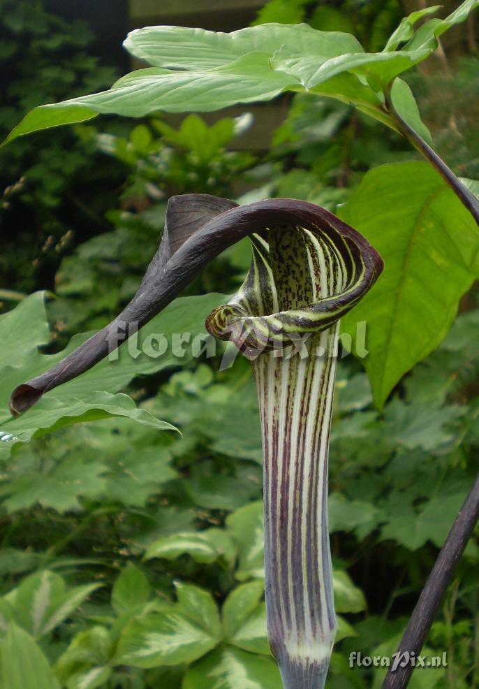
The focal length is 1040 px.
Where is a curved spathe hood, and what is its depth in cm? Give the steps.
Pixel: (186, 261)
Edge pixels: (13, 393), (334, 216)
Size in the image = √((334 - 13)² + (393 - 216)²) = 367 px
Actual size ≈ 10.5 cm
Distance = focal length × actual size / size in the image = 1040 × 10.5 / 367 = 29.8 cm
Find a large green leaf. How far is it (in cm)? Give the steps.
Pixel: (167, 92)
Edge pixels: (15, 128), (293, 77)
Size in the image = √((293 - 15)² + (128 - 77)²) = 283 px
Actual size ≈ 8.2 cm
Distance = focal length × actual size / size in the image = 1040 × 8.2 / 283 = 30.1 cm
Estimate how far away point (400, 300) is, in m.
0.424
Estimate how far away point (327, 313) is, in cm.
32.3
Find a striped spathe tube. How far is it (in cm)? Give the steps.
Pixel: (285, 383)
Edge pixels: (230, 201), (317, 687)
Size in the image = √((317 - 230)² + (687 - 201)²) = 494 px
Actual size ≈ 15.7 cm
Distance = focal length × actual size / size in the image = 1040 × 15.7 / 494 = 33.1 cm
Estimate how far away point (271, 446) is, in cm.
33.9
